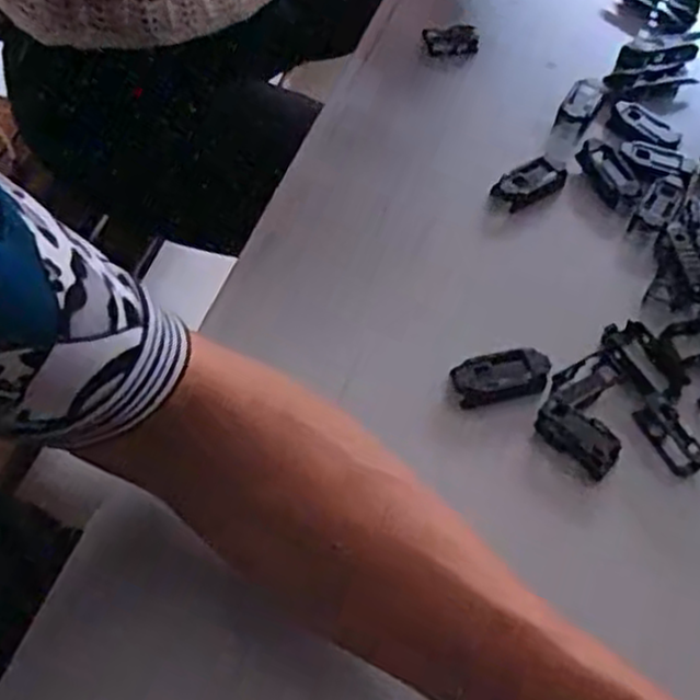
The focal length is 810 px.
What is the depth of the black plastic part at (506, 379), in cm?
41.2
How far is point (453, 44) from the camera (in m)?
0.576
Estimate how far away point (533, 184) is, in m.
0.489
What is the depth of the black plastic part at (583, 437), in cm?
39.7
